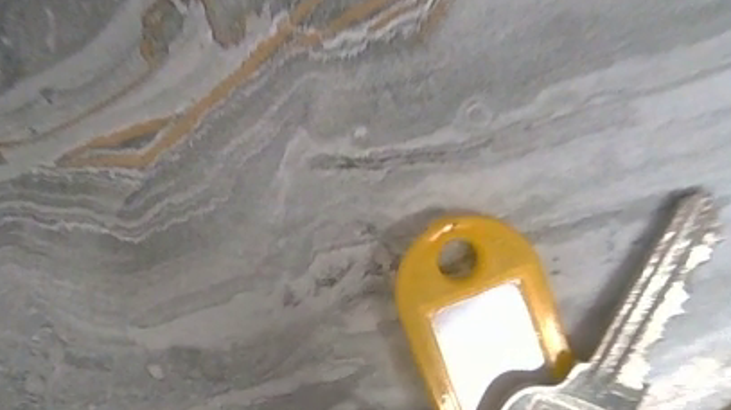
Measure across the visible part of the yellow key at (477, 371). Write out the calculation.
Actual size ≈ 2.1 cm
Edge pixels: (428, 388), (564, 341)
Size in pixels = √((564 − 428)² + (388 − 341)²) = 144 px
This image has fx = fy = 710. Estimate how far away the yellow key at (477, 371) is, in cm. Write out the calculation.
Depth = focal length × actual size ÷ size in pixels = 710 × 2.1 ÷ 144 = 10.4 cm
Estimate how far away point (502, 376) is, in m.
0.108
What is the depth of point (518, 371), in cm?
10.8
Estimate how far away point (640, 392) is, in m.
0.105
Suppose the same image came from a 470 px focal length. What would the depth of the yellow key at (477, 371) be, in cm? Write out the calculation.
Depth = focal length × actual size ÷ size in pixels = 470 × 2.1 ÷ 144 = 6.9 cm
